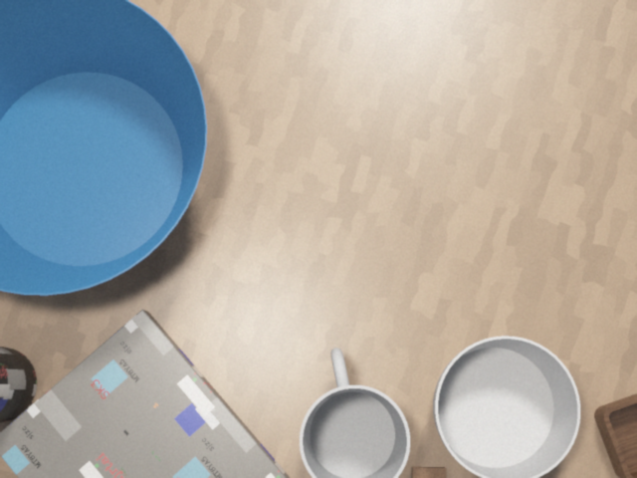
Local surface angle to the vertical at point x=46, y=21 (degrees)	17
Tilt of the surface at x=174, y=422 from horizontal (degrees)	0
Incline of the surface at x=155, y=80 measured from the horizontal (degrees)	71
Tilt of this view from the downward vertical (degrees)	9
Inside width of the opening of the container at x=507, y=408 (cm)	11.3
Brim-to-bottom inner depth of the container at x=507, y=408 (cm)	6.6
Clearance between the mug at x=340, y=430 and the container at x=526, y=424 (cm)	2.6
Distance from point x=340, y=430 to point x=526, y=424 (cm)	16.1
